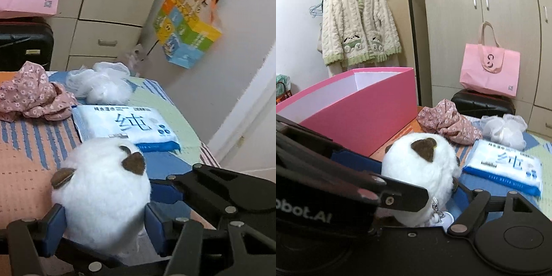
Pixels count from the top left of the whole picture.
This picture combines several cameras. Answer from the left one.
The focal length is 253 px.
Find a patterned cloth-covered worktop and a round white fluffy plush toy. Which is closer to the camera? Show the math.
Patterned cloth-covered worktop: pixel (6, 171), depth ≈ 23.3 cm
Round white fluffy plush toy: pixel (104, 191), depth ≈ 14.5 cm
Comparison: 14.5 < 23.3
Answer: round white fluffy plush toy
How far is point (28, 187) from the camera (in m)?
0.229
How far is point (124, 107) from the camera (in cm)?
33.0
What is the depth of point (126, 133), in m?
0.286
